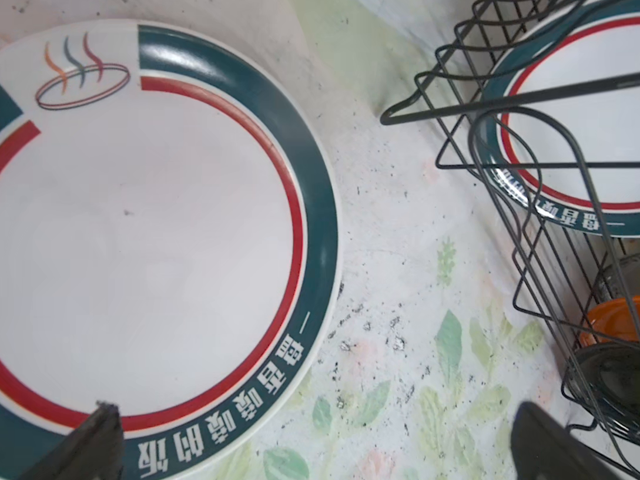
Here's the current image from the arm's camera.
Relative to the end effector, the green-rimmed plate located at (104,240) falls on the left.
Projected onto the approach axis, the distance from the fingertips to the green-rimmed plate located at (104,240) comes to 0.08 meters.
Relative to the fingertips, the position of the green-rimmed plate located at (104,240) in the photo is higher.
